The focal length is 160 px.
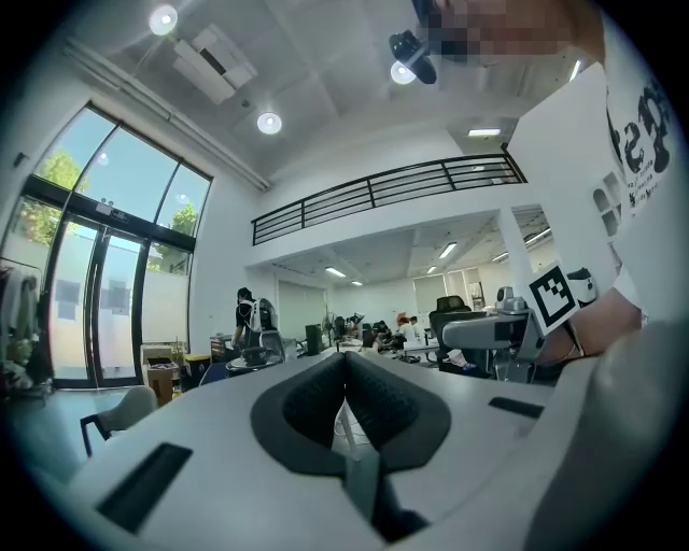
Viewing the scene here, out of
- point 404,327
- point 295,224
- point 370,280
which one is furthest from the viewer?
point 370,280

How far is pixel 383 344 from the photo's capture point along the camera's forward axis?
606.5cm

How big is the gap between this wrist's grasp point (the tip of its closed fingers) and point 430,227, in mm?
3818

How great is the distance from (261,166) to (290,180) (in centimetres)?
116.5

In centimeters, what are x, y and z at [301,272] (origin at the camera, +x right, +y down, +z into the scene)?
(-157.6, -8.9, 586.1)

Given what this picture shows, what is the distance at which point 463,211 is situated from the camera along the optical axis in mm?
2551

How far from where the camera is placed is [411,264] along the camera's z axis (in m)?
5.597

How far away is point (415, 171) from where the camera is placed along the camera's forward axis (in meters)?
3.022

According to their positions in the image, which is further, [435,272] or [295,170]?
[435,272]

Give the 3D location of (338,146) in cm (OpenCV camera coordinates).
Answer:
(-16.1, -336.8, 359.7)

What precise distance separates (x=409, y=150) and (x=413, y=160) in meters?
0.366

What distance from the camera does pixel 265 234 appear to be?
4098mm

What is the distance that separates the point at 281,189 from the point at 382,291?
5.909m

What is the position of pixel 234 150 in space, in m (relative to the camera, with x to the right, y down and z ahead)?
(-3.025, -3.435, 3.269)

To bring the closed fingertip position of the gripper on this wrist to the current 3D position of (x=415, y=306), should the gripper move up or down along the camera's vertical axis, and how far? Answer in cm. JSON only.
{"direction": "down", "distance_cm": 138.4}

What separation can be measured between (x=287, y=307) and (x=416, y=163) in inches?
219.05

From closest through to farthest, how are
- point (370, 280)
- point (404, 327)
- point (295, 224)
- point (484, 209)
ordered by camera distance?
point (484, 209) → point (295, 224) → point (404, 327) → point (370, 280)

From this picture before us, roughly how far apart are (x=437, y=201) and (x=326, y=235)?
234.4cm

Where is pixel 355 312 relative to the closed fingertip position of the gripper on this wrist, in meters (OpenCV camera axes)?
(0.528, 1.765, 7.607)

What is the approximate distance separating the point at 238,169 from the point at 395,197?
4.188 meters

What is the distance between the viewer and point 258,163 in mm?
4040

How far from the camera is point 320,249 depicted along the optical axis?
11.554 feet

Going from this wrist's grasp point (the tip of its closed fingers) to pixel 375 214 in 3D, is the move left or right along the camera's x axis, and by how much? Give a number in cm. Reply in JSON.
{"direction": "right", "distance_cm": 60.2}

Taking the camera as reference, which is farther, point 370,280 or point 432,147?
point 370,280

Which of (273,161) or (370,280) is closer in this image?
(273,161)

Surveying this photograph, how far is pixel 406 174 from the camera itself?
3083 mm

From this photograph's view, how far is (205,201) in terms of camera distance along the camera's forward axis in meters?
3.097
